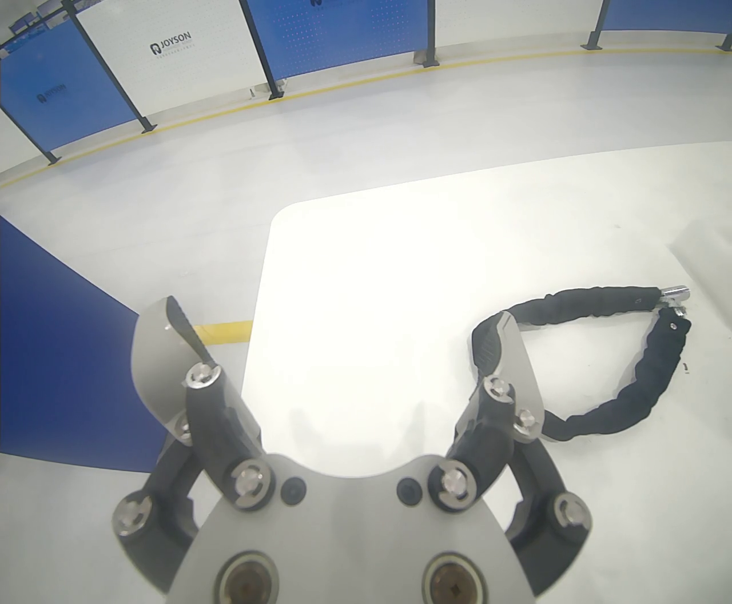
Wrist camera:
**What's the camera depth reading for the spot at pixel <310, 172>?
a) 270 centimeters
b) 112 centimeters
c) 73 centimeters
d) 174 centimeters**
d)

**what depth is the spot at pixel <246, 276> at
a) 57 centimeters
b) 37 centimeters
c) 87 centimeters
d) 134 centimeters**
d)

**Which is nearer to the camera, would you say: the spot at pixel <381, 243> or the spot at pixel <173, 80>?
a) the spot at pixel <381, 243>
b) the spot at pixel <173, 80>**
a)

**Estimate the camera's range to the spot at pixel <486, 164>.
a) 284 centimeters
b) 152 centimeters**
b)

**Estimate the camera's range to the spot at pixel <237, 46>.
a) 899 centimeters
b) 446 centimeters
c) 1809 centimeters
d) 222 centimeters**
d)

